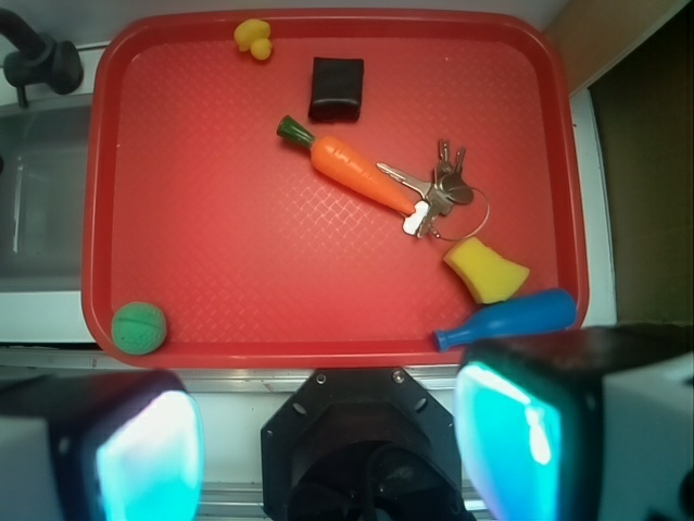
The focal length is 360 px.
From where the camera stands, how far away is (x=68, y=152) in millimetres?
320

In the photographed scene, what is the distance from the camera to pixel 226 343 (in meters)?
0.301

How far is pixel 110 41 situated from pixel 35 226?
0.649 feet

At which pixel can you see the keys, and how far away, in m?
(439, 194), 0.319 m

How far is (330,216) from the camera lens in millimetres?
317

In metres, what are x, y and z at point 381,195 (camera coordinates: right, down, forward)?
(0.030, -0.056, 0.310)

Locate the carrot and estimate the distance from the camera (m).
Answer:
[352, 166], 0.305 m

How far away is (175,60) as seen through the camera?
1.063 feet

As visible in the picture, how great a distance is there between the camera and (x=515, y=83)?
0.340m

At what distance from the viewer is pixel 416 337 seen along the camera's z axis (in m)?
0.312

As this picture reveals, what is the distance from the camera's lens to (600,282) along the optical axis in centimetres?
33.3

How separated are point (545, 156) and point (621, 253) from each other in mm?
116

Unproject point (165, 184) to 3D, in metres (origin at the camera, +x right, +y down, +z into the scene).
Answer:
(-0.163, -0.069, 0.313)

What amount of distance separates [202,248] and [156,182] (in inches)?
2.97

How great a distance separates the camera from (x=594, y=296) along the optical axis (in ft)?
1.084

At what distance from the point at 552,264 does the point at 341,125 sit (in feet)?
0.751
